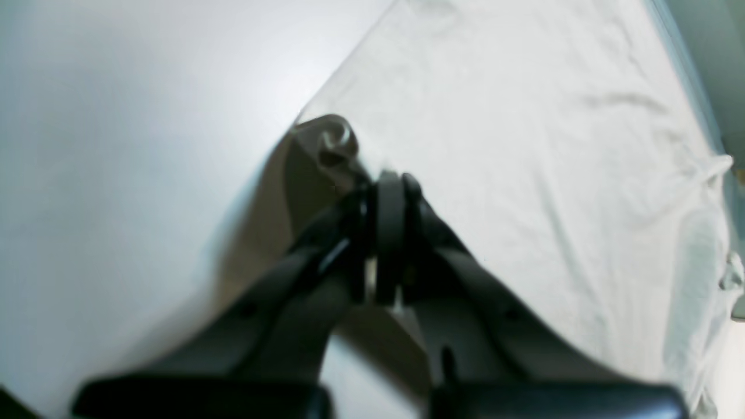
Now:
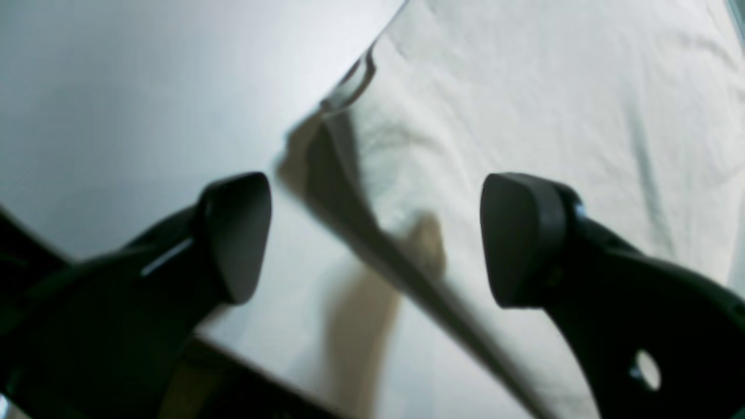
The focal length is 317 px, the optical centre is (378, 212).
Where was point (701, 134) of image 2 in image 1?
[616, 185]
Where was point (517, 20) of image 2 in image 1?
[420, 108]
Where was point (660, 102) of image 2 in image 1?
[572, 162]
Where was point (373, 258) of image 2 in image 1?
hidden
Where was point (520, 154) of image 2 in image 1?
hidden
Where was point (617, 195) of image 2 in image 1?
[532, 254]
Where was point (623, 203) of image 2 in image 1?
[539, 260]
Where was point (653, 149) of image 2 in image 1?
[567, 205]
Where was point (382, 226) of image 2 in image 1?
hidden
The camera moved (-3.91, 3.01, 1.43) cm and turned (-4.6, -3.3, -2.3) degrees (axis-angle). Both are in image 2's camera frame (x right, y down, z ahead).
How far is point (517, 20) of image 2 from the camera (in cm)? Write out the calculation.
In image 1: (420, 108)
Lens distortion: small
Corrected for the turn = (420, 108) rotated by (4.6, 3.3, 2.3) degrees = (445, 80)
Shift in x = 445 - 517 = -72 px
Pixels from centre = 445 - 378 = 67 px
Depth = (focal length × move right - pixels from centre × move ahead) / shift = (317 × (-3.91) - 67 × 1.43) / (-72) = (-1239.47 - 95.81) / (-72) = -1335.28 / (-72) = 18.5 cm
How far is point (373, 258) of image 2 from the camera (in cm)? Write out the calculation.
In image 1: hidden, so can't triangulate
Depth ≈ 13.9 cm
